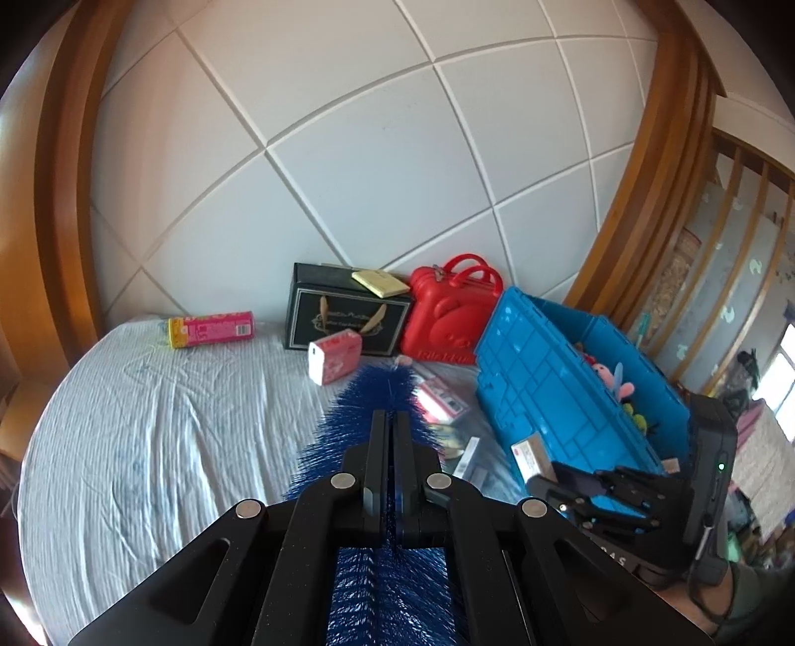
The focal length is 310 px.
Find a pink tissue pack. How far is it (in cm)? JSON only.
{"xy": [333, 356], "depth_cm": 64.1}
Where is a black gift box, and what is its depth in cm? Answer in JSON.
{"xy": [342, 313], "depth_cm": 69.3}
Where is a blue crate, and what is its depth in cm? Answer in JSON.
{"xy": [552, 377], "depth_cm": 49.0}
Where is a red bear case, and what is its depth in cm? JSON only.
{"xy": [450, 313], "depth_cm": 73.5}
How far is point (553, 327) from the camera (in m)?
0.525
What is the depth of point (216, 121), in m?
0.446
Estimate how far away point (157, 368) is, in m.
0.523
